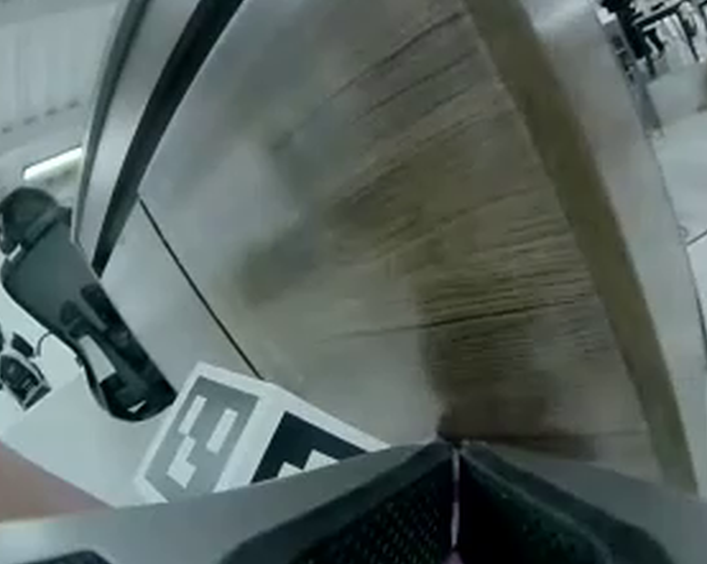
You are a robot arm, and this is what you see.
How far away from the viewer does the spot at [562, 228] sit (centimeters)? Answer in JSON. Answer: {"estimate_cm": 13.8}
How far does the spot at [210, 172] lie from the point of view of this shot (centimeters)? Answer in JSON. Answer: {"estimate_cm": 27.7}
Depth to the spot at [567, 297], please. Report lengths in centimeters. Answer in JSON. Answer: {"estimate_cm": 15.3}
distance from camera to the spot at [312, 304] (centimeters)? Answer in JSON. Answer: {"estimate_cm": 28.2}
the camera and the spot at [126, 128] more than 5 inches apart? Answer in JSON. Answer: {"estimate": true}
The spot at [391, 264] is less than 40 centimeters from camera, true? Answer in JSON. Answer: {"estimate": true}
